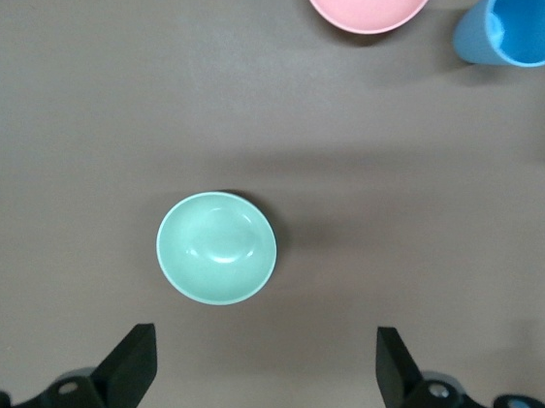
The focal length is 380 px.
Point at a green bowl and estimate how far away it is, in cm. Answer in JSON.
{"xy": [216, 247], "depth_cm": 47.3}
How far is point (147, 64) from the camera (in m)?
0.423
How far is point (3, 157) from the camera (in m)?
0.451
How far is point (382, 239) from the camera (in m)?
0.472
